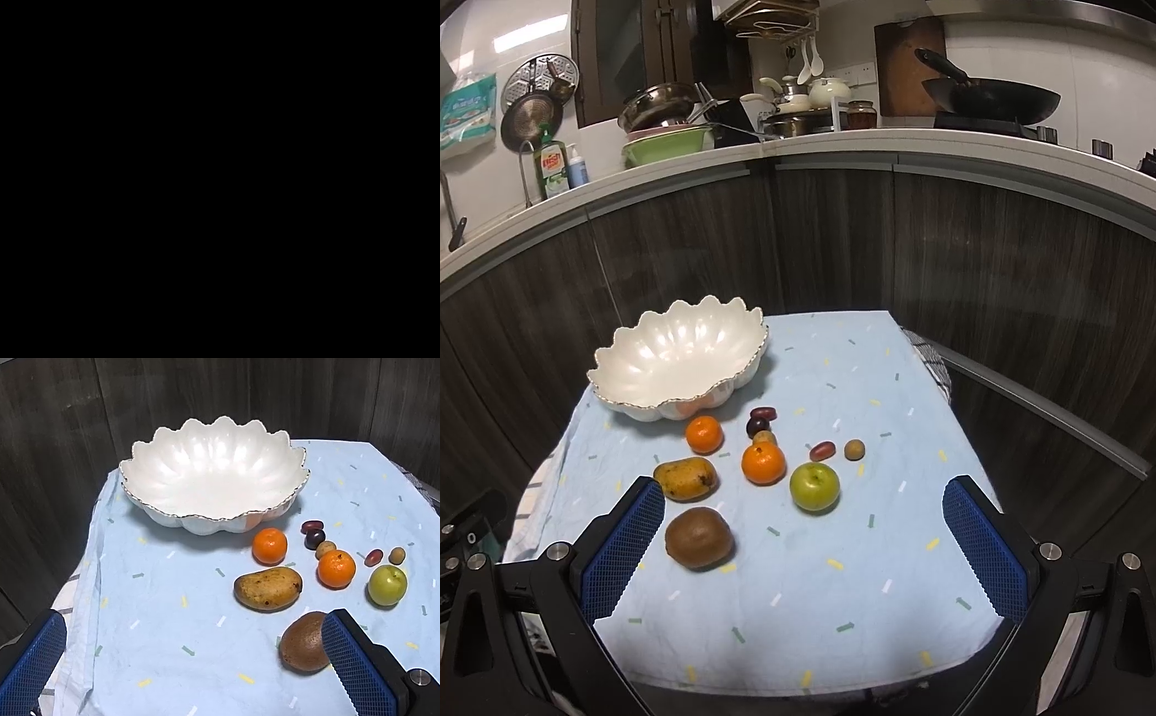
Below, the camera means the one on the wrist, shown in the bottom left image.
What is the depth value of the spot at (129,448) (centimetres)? roughly 68.1 centimetres
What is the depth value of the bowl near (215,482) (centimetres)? roughly 52.0 centimetres
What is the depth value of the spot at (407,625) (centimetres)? roughly 31.1 centimetres
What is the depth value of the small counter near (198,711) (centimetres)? roughly 26.1 centimetres
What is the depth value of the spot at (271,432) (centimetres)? roughly 87.3 centimetres
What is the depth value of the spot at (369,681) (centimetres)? roughly 7.4 centimetres
